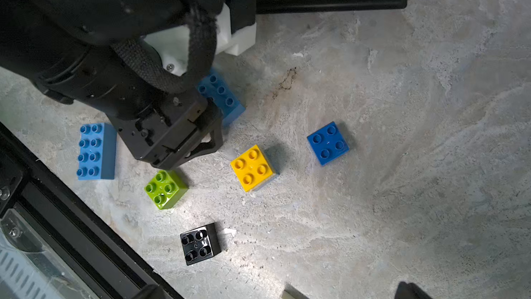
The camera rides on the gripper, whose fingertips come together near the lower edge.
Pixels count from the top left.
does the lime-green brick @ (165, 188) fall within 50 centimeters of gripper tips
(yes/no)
Yes
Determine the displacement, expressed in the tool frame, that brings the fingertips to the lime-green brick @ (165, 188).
Left by 12.1 centimeters / down by 5.6 centimeters / forward by 15.6 centimeters
